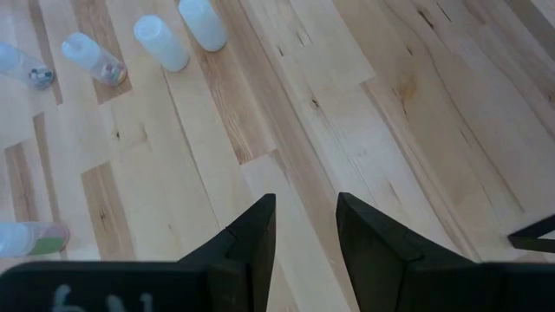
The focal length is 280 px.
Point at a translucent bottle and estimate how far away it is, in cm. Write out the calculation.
Position in the image: (29, 238)
Edge pixels: (34, 222), (34, 254)
Apparent size = 254 − 222 = 32 px
Physical size ≈ 3.1 cm
Distance = focal length × physical size / apparent size = 280 × 3.1 / 32 = 27.1 cm
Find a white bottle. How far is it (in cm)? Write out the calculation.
Position in the image: (157, 38)
Edge pixels: (150, 53), (172, 33)
Apparent size = √((172 − 150)² + (53 − 33)²) = 30 px
Physical size ≈ 3.1 cm
Distance = focal length × physical size / apparent size = 280 × 3.1 / 30 = 28.9 cm
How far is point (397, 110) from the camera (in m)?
0.291
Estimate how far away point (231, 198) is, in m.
0.293
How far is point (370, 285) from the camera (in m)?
0.077
